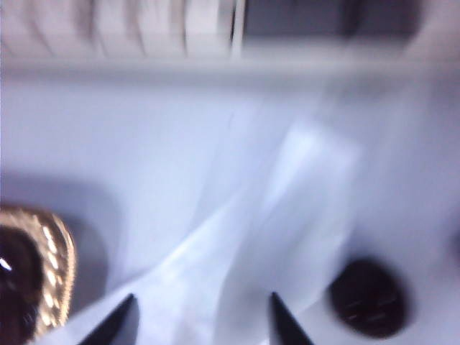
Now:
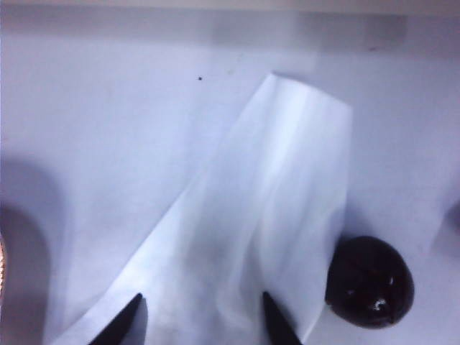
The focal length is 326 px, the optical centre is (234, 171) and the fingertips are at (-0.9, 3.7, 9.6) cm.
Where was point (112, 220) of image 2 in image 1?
[156, 231]
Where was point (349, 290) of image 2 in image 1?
[350, 303]
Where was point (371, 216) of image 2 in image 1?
[377, 240]
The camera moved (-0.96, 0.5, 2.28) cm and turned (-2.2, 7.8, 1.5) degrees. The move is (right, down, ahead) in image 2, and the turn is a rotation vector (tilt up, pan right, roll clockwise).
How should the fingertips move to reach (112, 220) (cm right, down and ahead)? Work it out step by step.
Match in image 1: (156, 231)
Lens distortion: small
Corrected for the turn = (156, 231) rotated by (2.2, -7.8, -1.5) degrees = (109, 223)
Parallax in x = 109 − 112 = -3 px, too small to triangulate
Depth ≈ 12.8 cm
Right of the camera = (x − centre x) × depth / focal length = (112 − 234) × 12.8 / 326 = -4.8 cm
Down from the camera = (y − centre y) × depth / focal length = (220 − 171) × 12.8 / 326 = 1.9 cm
Offset = (right, down, depth) − fingertips = (-4.8, 1.9, 12.8) − (-0.9, 3.7, 9.6) = (-3.9, -1.8, 3.2) cm
Between the fingers? no
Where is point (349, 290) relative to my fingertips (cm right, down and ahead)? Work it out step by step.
Match in image 1: (350, 303)
Lens distortion: small
Corrected for the turn = (350, 303) rotated by (2.2, -7.8, -1.5) degrees = (304, 282)
Parallax in x = 304 − 349 = -45 px
Pixels from centre = 304 − 234 = 70 px
Depth = (focal length × move right − pixels from centre × move ahead) / parallax = (326 × (-0.96) − 70 × 2.28) / (-45) = (-312.96 − 159.6) / (-45) = -472.56 / (-45) = 10.5 cm
Right of the camera = (x − centre x) × depth / focal length = (349 − 234) × 10.5 / 326 = 3.7 cm
Down from the camera = (y − centre y) × depth / focal length = (290 − 171) × 10.5 / 326 = 3.8 cm
Offset = (right, down, depth) − fingertips = (3.7, 3.8, 10.5) − (-0.9, 3.7, 9.6) = (4.6, 0.1, 0.9) cm
Between the fingers? maybe
